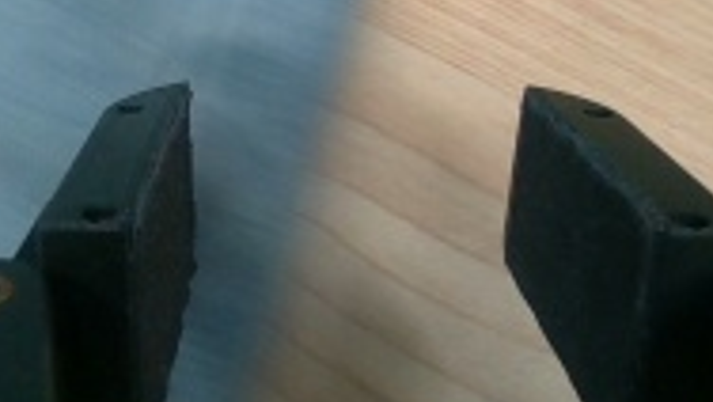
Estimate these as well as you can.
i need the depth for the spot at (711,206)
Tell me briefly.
Approximately 7.7 cm.

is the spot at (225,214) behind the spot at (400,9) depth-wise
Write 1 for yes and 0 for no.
0

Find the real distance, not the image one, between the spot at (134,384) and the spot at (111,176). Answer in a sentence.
My estimate is 2.0 cm.

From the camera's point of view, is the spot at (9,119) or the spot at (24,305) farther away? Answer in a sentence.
My answer is the spot at (9,119).

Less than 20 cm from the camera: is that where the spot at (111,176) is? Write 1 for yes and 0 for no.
1

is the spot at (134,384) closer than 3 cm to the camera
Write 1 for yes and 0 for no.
0

